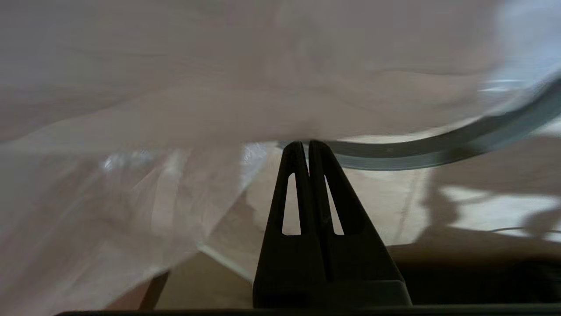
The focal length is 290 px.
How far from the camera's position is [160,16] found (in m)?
0.211

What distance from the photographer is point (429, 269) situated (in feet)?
1.372

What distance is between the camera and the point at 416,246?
39.1 cm

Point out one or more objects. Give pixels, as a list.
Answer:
- ring (438, 153)

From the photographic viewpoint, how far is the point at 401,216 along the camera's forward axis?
0.384 metres

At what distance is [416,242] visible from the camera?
387 millimetres

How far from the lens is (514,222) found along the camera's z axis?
0.332 m

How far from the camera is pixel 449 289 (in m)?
0.433

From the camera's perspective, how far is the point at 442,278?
42.5 centimetres
